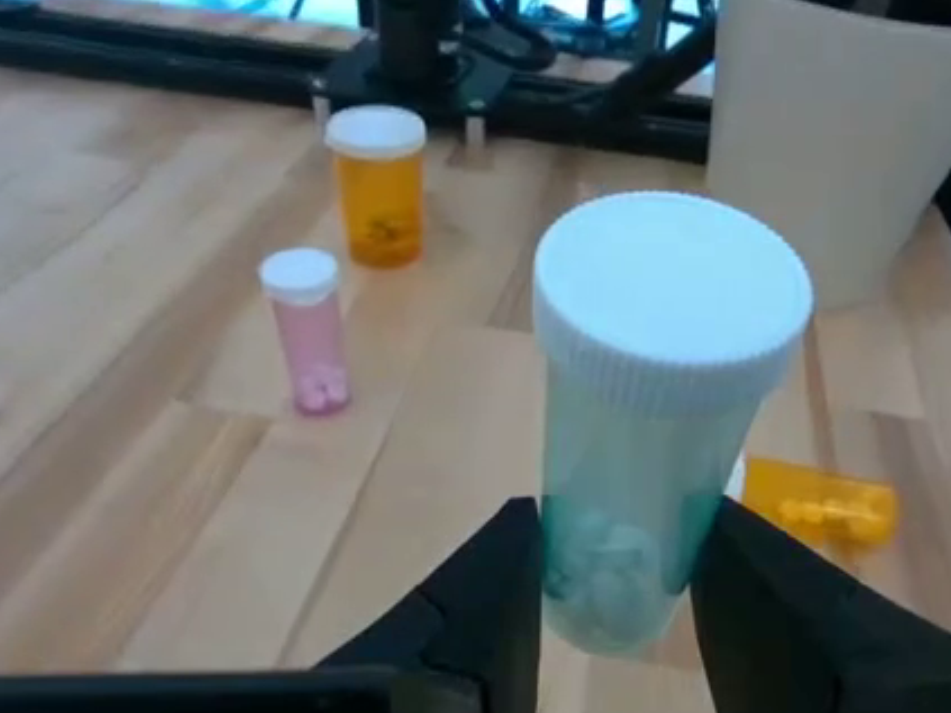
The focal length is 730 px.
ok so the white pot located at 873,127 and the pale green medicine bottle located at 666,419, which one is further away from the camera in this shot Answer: The white pot
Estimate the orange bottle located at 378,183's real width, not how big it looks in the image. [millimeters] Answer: Approx. 39 millimeters
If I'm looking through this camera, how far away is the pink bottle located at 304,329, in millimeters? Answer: Approx. 260 millimeters
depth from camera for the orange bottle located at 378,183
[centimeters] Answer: Approx. 34.0 centimeters
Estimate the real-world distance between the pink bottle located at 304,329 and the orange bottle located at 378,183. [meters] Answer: Approx. 0.111 meters
